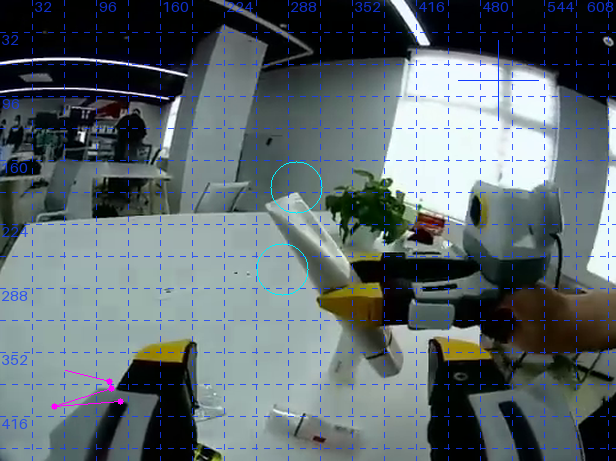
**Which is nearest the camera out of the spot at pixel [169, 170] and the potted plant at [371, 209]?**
the potted plant at [371, 209]

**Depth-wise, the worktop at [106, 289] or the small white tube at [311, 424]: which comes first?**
the small white tube

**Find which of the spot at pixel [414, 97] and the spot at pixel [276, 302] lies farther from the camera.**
the spot at pixel [414, 97]

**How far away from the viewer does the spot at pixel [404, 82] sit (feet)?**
7.5 feet

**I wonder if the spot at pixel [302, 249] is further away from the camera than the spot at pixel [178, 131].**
no

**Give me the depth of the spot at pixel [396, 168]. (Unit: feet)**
8.2 feet

